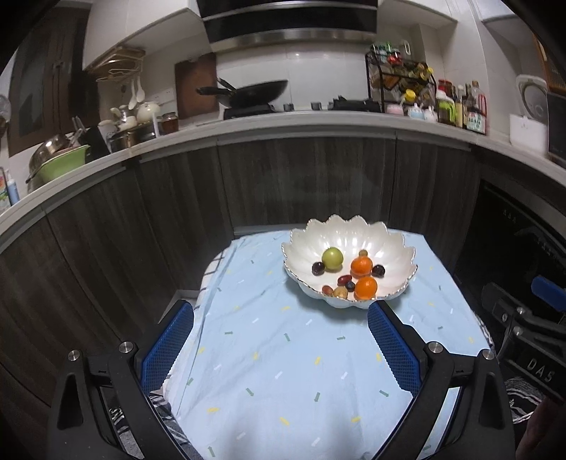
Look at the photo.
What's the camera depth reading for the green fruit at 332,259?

45.2cm.

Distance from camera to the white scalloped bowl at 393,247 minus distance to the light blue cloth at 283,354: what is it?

15.2cm.

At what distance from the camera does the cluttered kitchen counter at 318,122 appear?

57.3cm.

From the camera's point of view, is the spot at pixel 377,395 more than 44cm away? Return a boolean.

False

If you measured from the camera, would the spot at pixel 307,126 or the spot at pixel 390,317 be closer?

The spot at pixel 390,317.

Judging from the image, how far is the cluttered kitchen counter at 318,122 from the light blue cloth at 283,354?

60.2cm.

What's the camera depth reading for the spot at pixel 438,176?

62.5cm.

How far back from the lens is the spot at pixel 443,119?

67.3cm.

